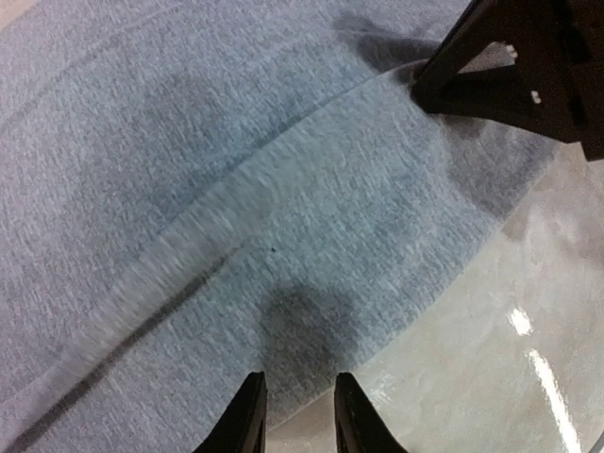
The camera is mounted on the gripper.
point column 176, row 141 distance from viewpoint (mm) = 138
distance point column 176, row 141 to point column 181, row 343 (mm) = 90
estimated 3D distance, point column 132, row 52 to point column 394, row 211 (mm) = 163
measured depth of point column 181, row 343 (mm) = 121
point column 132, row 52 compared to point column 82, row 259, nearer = point column 82, row 259
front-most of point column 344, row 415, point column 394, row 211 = point column 344, row 415
